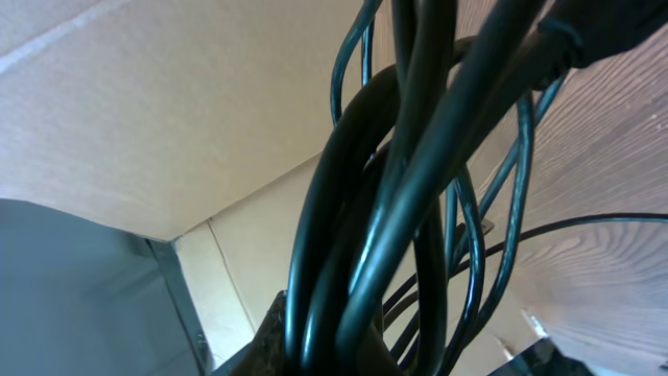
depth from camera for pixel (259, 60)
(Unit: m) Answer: 0.609 m
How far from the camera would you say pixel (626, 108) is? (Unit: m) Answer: 0.326 m
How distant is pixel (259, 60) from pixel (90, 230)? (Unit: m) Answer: 3.574 m
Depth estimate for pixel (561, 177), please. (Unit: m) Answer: 0.466 m
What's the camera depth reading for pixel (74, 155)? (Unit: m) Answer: 0.577 m
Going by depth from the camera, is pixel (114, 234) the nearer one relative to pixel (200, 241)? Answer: no
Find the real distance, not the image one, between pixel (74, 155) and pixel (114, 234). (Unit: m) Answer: 3.510 m
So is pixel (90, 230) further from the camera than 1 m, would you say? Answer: yes
